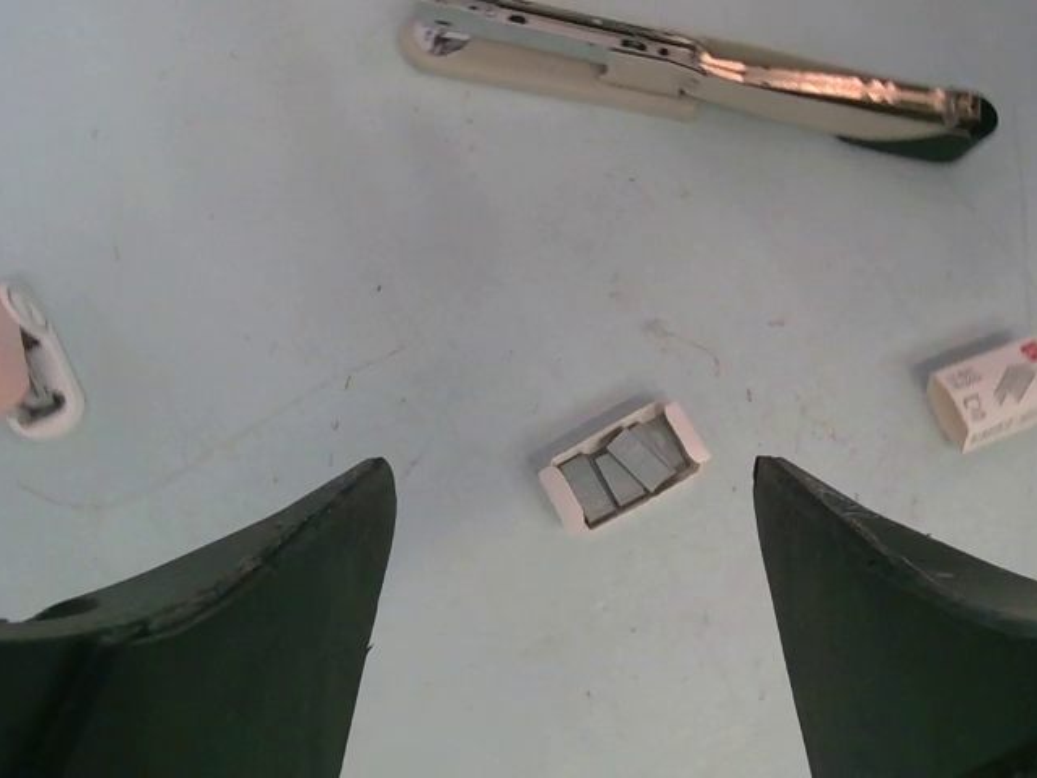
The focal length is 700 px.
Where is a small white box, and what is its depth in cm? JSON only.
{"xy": [998, 393], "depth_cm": 29.3}
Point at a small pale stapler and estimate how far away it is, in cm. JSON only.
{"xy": [517, 44], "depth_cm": 33.7}
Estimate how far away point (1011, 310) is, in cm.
32.4
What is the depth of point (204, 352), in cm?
30.6
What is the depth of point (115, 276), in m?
0.315
